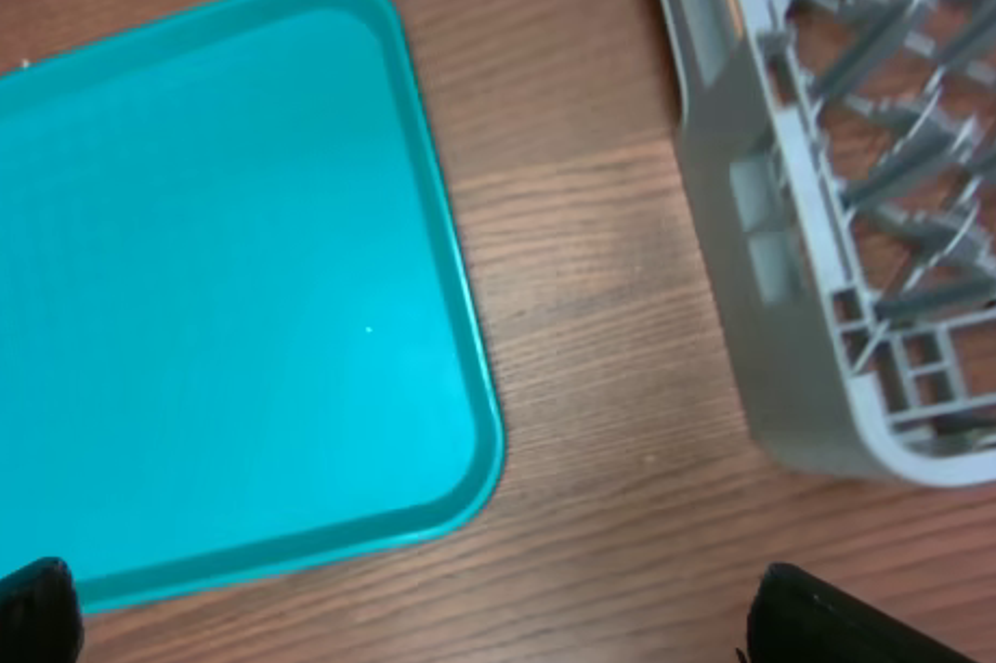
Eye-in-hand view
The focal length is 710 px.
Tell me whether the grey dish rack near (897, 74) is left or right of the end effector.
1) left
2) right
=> 2) right
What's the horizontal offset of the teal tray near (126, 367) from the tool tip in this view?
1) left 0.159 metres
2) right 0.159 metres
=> 1) left 0.159 metres
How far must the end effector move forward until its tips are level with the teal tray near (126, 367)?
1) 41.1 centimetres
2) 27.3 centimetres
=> 2) 27.3 centimetres
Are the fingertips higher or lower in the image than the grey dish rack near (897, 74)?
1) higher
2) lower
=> 2) lower
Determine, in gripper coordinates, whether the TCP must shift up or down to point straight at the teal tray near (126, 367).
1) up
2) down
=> 2) down
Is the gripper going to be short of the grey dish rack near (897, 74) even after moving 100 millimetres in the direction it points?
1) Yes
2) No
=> 1) Yes
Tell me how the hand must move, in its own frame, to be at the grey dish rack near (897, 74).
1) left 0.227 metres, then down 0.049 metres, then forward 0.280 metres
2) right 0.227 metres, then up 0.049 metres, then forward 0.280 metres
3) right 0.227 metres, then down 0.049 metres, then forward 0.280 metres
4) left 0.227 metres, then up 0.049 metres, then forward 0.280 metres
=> 2) right 0.227 metres, then up 0.049 metres, then forward 0.280 metres
